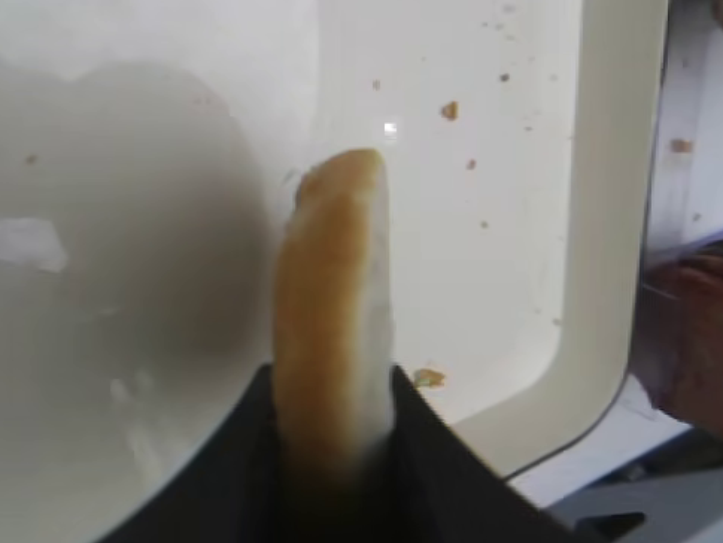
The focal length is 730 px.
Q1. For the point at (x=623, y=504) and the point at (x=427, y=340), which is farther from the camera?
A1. the point at (x=623, y=504)

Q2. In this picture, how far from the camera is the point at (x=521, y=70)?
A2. approximately 22.0 centimeters

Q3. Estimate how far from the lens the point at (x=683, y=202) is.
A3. approximately 24.4 centimeters

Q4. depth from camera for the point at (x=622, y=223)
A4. approximately 24.5 centimeters

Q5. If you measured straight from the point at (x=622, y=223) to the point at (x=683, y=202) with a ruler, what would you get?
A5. approximately 2.0 centimeters

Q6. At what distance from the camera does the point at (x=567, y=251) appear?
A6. approximately 26.2 centimeters

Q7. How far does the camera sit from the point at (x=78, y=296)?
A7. approximately 17.4 centimeters

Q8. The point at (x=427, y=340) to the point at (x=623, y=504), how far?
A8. approximately 25.4 centimeters

